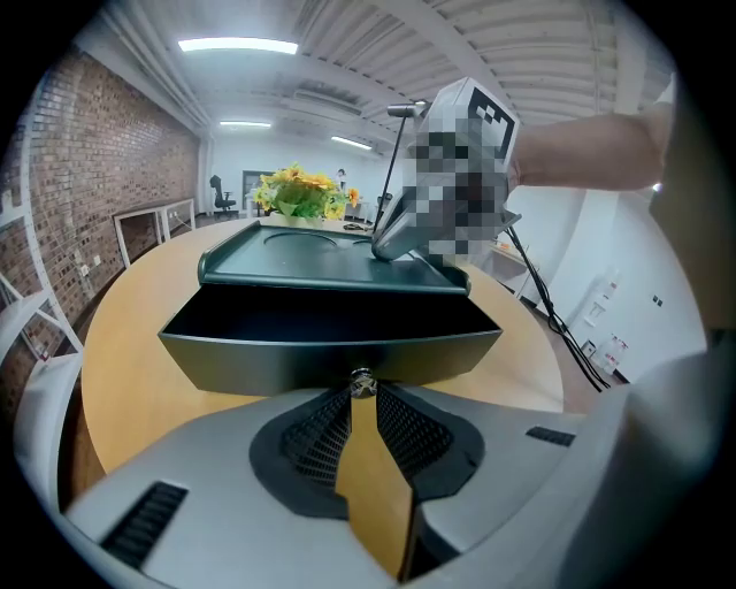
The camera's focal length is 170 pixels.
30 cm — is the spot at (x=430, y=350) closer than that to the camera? Yes.
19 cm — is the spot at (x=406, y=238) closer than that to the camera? Yes.
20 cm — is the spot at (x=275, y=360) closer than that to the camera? Yes.
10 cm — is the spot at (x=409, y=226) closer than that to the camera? No.
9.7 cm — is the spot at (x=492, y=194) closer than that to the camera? No.
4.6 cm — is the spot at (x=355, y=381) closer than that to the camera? No.
